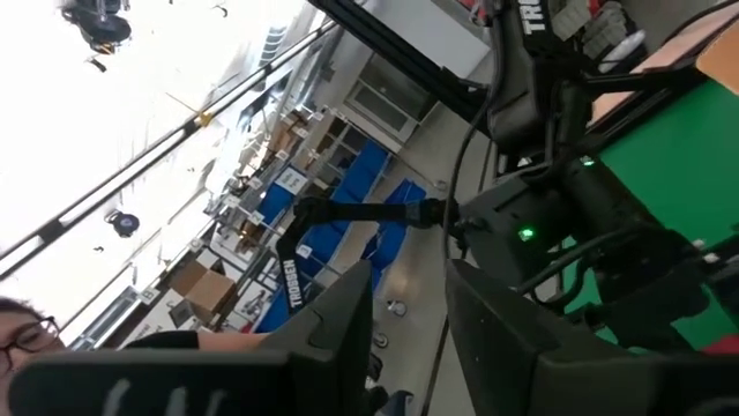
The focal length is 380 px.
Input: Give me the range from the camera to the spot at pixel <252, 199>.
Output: 3.234 m
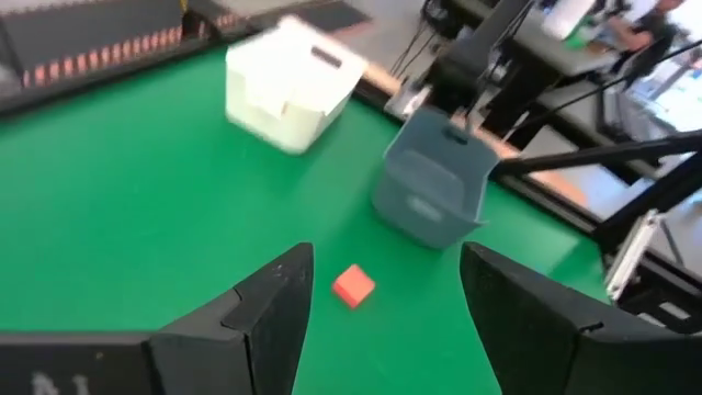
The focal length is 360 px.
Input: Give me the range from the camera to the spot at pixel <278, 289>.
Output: 0.072 m
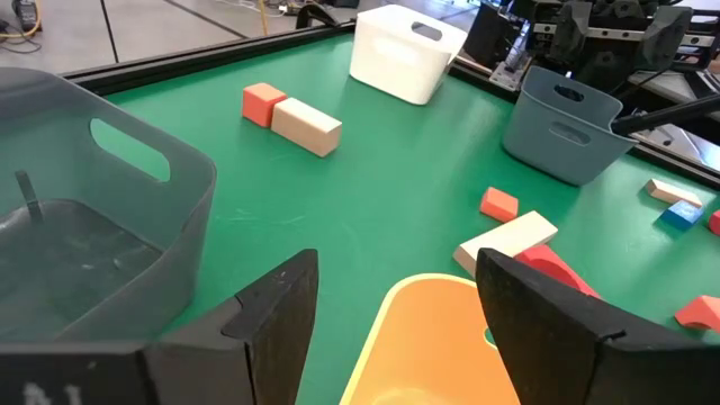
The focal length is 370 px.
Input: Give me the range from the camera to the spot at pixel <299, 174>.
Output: 0.326 m
